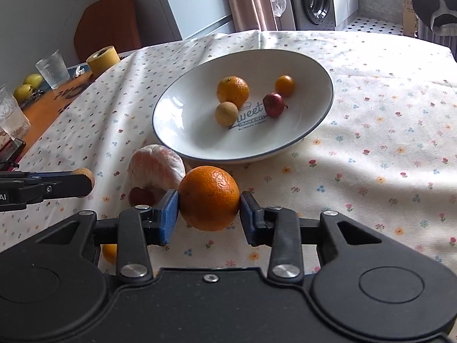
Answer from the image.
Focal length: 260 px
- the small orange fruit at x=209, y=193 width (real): 1in
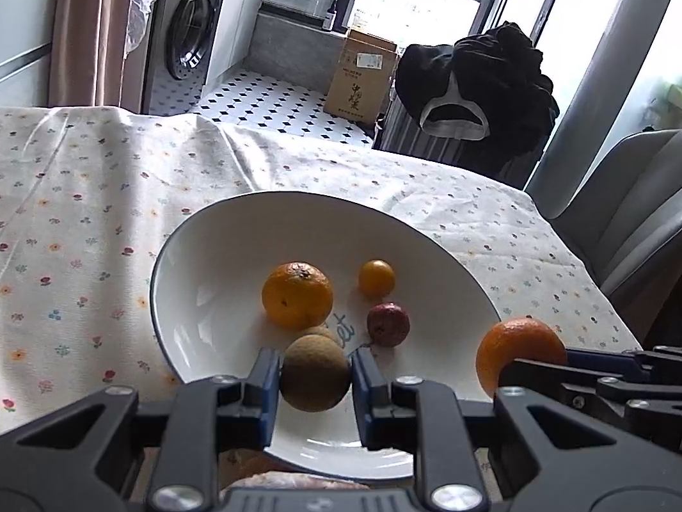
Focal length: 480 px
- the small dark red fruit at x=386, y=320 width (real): 1in
